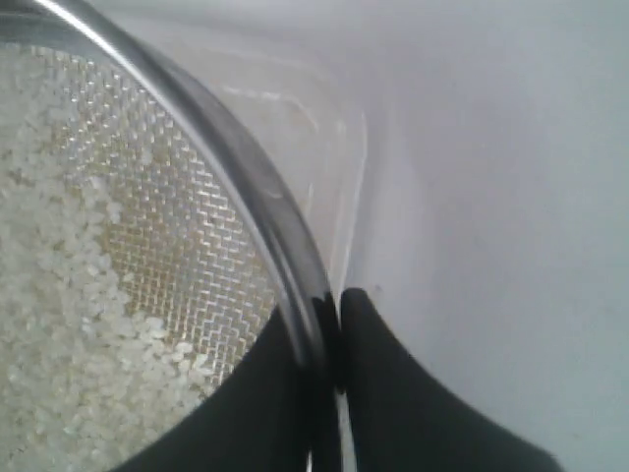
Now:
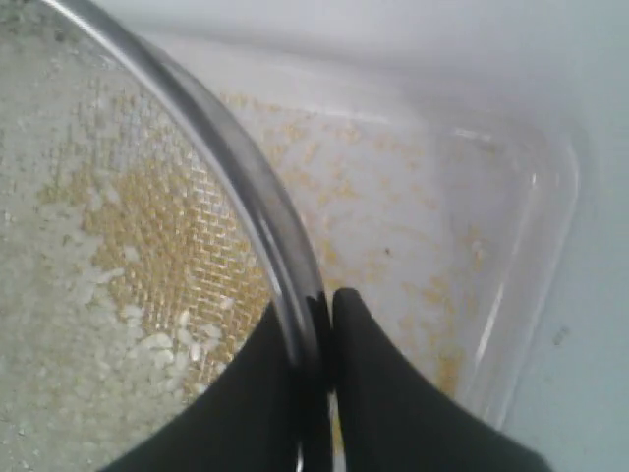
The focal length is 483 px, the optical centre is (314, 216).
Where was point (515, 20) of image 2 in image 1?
out of view
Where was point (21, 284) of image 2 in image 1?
out of view
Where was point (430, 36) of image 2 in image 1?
out of view
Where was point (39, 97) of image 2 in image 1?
out of view
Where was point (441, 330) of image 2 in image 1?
hidden
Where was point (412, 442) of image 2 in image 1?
on the gripper
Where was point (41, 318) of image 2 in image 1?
out of view
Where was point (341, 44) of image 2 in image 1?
out of view
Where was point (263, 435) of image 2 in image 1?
on the gripper
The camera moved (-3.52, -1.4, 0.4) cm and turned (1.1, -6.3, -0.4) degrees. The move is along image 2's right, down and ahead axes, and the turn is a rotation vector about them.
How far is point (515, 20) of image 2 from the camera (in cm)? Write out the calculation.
In image 1: out of view, so can't triangulate
Depth by eye ≈ 16.2 cm
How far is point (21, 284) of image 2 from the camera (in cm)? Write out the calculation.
In image 1: out of view, so can't triangulate
Depth by eye ≈ 13.8 cm
